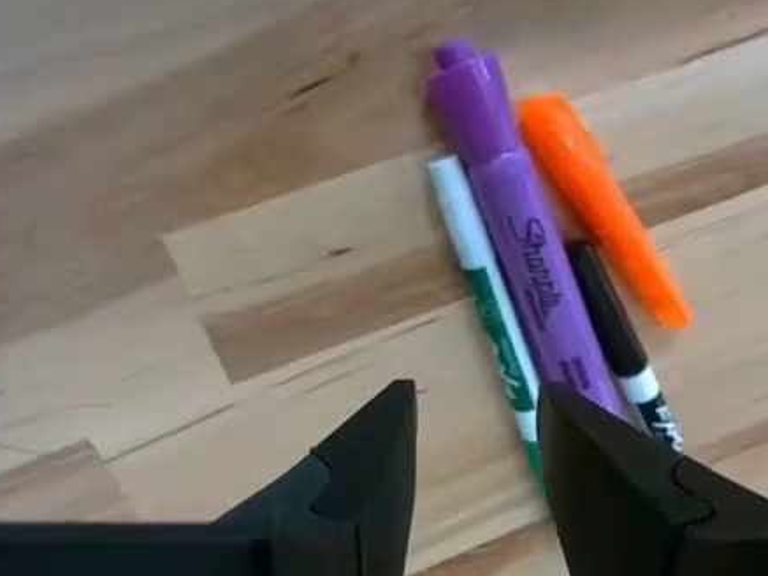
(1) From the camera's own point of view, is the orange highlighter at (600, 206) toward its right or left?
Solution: Right
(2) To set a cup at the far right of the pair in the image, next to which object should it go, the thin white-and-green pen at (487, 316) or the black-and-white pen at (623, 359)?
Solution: The black-and-white pen
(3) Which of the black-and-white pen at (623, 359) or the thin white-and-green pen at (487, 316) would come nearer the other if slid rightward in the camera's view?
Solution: The thin white-and-green pen
